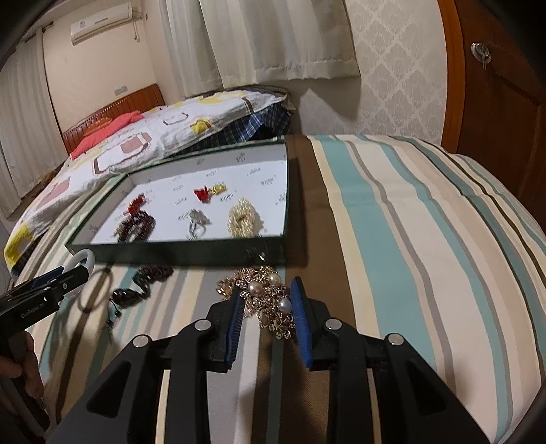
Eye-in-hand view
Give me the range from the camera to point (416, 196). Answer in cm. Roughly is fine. 21 centimetres
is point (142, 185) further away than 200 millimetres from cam yes
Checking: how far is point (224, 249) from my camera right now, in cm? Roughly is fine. 17 centimetres
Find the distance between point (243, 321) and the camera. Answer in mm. 145 millimetres
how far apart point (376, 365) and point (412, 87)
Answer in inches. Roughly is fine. 32 inches
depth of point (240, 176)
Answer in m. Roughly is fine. 0.31 metres
